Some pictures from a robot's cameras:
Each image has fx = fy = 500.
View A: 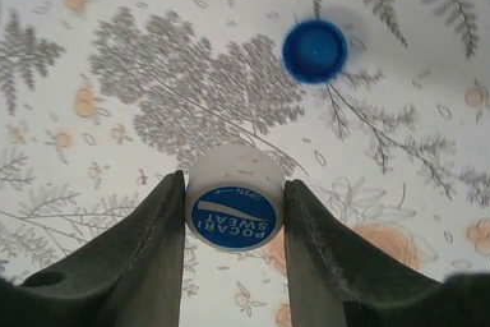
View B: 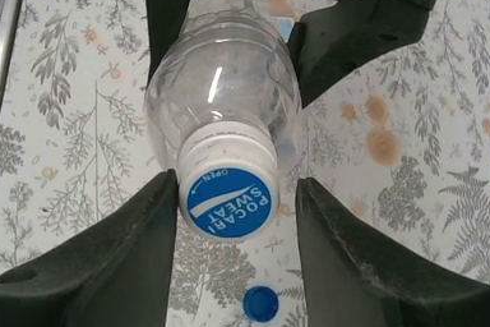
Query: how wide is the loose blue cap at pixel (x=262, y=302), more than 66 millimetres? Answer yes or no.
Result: No.
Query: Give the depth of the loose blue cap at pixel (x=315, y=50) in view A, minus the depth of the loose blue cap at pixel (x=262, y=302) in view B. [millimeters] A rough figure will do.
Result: -201 millimetres.
